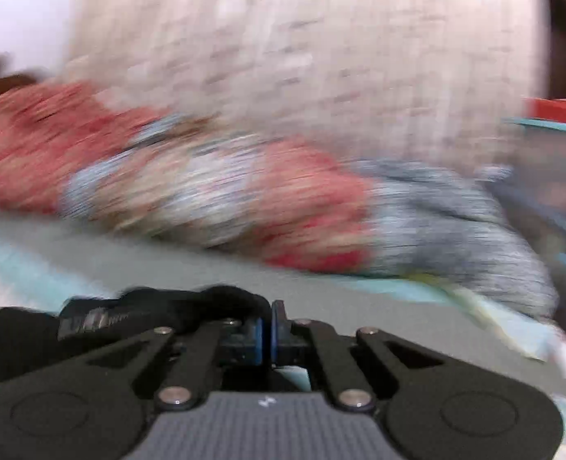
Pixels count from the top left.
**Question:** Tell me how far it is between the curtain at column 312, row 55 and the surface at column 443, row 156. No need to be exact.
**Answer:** ~662 mm.

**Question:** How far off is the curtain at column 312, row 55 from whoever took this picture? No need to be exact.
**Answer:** ~1030 mm.

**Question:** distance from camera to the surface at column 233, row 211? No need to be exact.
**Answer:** ~567 mm.

